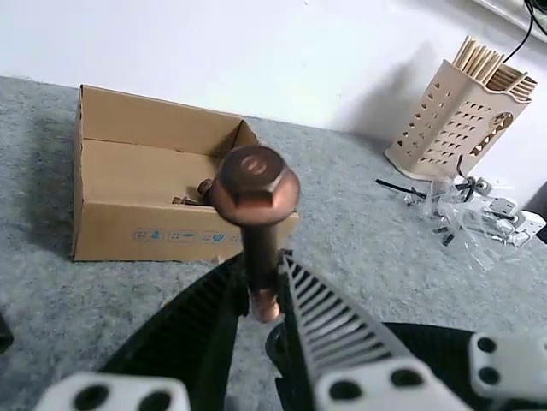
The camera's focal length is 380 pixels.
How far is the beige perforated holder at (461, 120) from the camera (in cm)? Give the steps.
Actual span: about 14.8 cm
Edges: (424, 179), (483, 86)
Span in pixels = sqrt((483 - 424)^2 + (179 - 86)^2) = 110 px
Depth = focal length * actual span / span in pixels = 380 * 14.8 / 110 = 51.1 cm
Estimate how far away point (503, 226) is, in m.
0.531
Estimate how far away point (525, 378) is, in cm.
10.9
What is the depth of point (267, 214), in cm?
9.1
